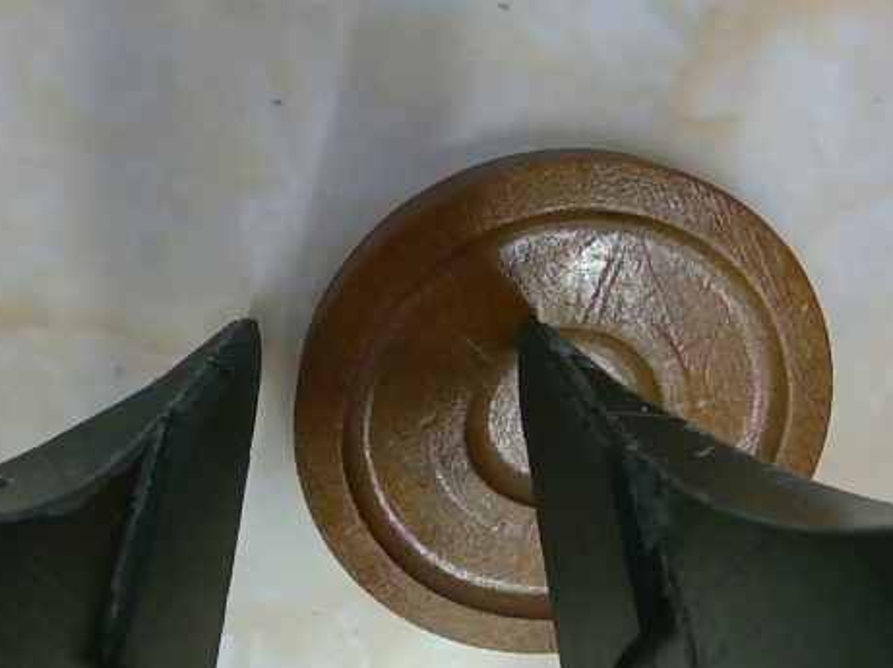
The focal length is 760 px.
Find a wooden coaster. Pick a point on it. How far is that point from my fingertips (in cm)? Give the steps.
Where the fingertips would meet: at (388, 344), depth ≈ 14.9 cm
Wooden coaster: at (609, 246), depth ≈ 14.3 cm
Forward = object depth − fingertip depth = 14.3 − 14.9 = -0.6 cm
Right of the fingertips ≈ 4.2 cm
Down from the fingertips ≈ -1.9 cm
Total distance = √(forward² + right² + down²) = √((-0.6)² + 4.2² + (-1.9)²) = 4.6 cm
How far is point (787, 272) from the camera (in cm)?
14.7
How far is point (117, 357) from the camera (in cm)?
15.2
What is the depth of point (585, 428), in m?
0.10
